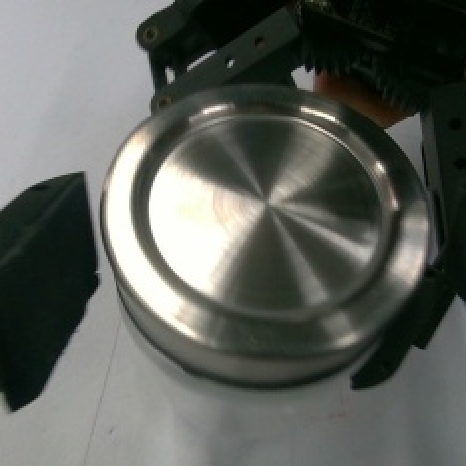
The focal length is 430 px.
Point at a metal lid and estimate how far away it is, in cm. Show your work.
Position in the image: (267, 218)
Edges: (117, 282), (419, 182)
Span in the image = sqrt((419 - 117)^2 + (282 - 182)^2) = 318 px
True span: about 6.7 cm
Distance from the camera = focal length * true span / span in the image = 430 * 6.7 / 318 = 9.1 cm
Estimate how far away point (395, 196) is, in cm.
9.3
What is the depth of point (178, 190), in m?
0.092
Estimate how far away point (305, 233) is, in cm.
8.9
